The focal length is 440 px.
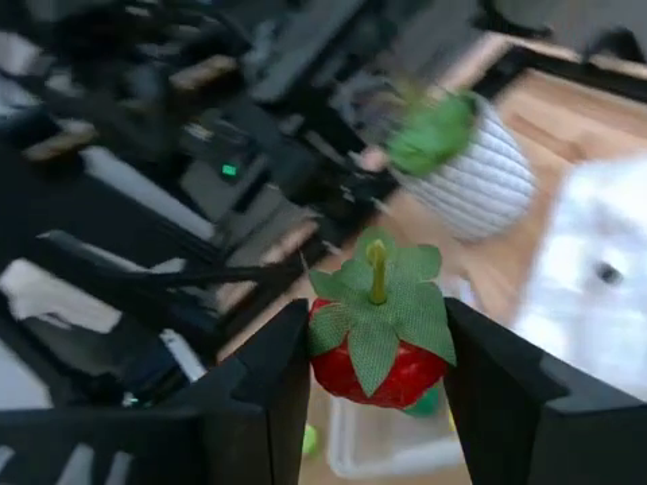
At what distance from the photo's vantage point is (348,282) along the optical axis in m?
0.103

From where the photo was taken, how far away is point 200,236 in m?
3.851

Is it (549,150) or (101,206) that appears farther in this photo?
(101,206)

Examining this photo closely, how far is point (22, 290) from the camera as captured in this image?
1.724 m

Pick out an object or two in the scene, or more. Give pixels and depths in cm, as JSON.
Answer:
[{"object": "red strawberry", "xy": [374, 349], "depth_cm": 8.8}]

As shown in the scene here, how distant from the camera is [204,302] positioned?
0.913 metres

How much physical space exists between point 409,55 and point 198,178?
8.206 ft

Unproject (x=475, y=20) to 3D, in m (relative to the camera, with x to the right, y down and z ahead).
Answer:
(1.035, -1.512, 2.928)

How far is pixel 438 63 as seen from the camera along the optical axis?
9.610 feet

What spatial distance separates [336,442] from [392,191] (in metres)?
0.430

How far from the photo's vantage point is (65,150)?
33.6cm

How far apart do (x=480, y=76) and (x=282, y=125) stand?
1.148ft

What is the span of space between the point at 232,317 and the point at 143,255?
2536mm

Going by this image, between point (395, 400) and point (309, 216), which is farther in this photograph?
point (309, 216)

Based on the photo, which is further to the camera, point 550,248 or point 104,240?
point 104,240

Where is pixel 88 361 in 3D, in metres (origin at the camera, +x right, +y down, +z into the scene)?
(-0.976, 0.496, 1.835)

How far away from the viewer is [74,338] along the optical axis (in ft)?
5.951

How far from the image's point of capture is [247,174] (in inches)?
45.02
